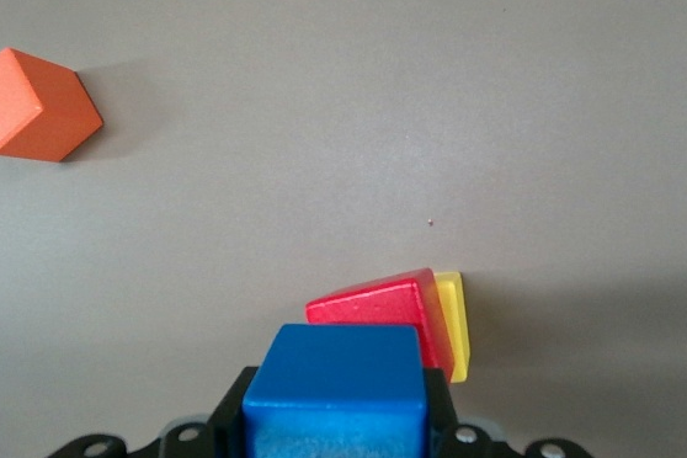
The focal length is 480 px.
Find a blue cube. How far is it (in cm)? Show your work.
Location: (335, 416)
Edges: (245, 419), (426, 419)
Span in the image = 426 − 245 = 181 px
Real span ≈ 4.9 cm
Distance = focal length × real span / span in the image = 480 × 4.9 / 181 = 13.0 cm
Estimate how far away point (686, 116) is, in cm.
25.0
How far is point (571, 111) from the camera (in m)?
0.264
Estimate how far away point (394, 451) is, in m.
0.131
